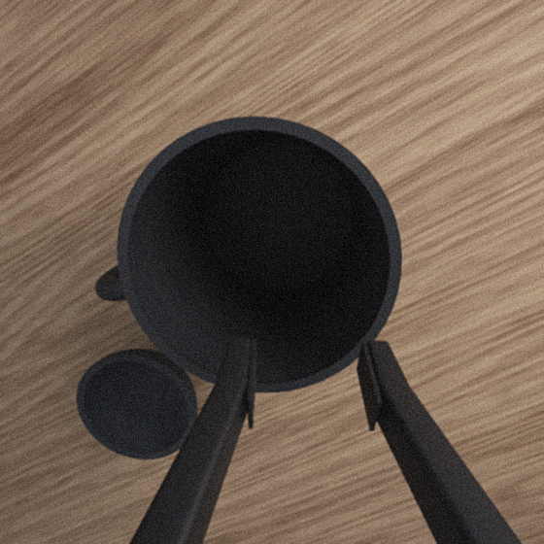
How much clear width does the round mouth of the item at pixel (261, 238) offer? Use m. 0.090 m
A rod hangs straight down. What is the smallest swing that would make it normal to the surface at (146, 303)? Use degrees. 90°
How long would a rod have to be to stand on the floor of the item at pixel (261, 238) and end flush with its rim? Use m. 0.101 m
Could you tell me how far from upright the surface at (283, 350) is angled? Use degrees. 0°
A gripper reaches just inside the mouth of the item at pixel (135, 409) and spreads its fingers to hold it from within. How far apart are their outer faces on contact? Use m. 0.069 m
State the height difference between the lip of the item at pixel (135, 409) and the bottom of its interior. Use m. 0.023 m
